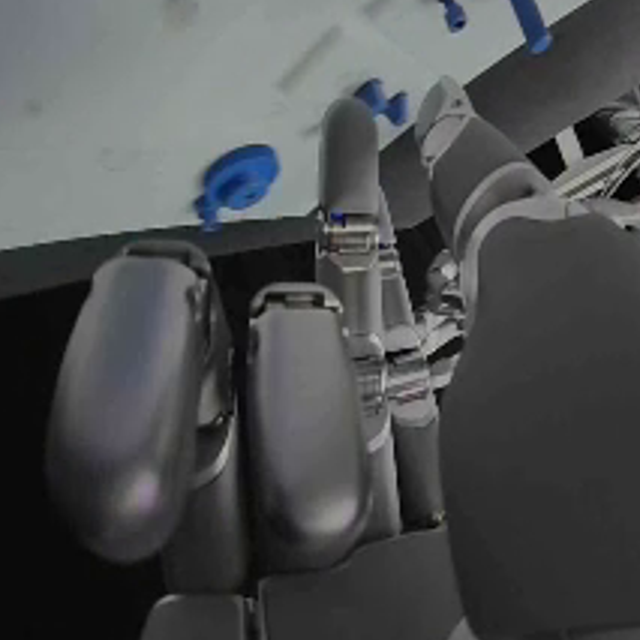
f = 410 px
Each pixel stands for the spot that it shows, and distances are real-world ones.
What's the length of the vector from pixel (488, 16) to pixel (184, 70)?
around 0.199 metres
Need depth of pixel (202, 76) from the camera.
around 0.207 metres
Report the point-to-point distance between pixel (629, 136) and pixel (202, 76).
around 1.853 metres
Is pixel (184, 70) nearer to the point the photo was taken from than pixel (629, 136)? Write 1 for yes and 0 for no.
1
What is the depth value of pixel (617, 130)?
around 1.350 metres
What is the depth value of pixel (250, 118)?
around 0.264 metres
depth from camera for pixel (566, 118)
around 0.528 metres
